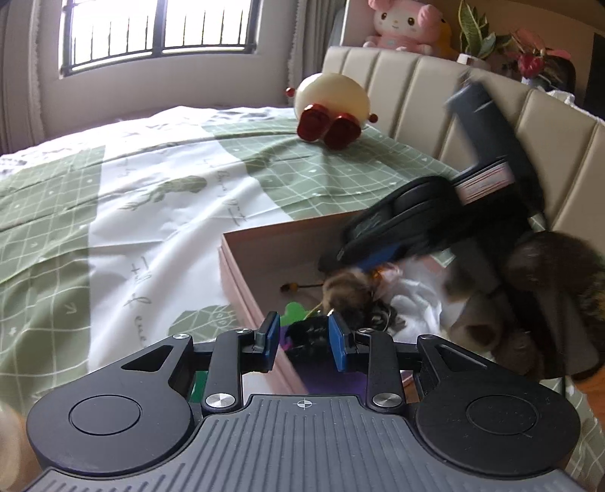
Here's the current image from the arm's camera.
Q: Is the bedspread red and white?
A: No, the bedspread is green and white.
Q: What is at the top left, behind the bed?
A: It is a window with dark bars.
Q: The point at (348, 293) — depth, in cm? No need to be exact.
A: 21 centimetres.
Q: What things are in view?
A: Bed, headboard, window, curtains, plush toys, plants, open box of items, grippers
